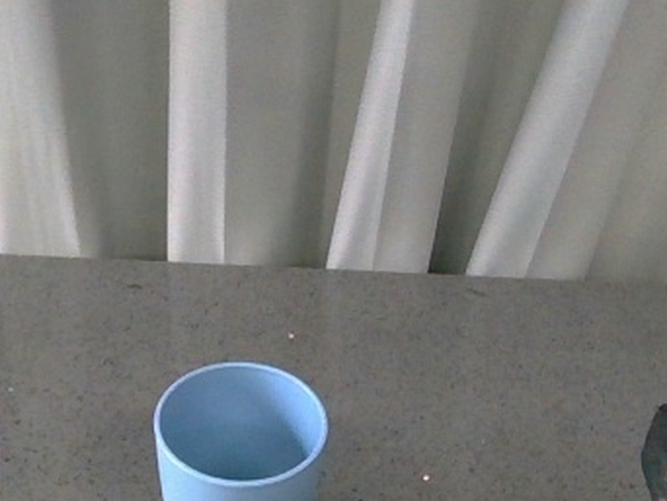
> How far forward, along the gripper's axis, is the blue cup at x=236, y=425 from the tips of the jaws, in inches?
The gripper's remaining advance to be level with the blue cup at x=236, y=425 is 8.9 inches.
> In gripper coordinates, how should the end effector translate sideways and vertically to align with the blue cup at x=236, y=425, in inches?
The alignment correction needed for the blue cup at x=236, y=425 in the gripper frame is 0.4 inches to the left and 7.7 inches down.
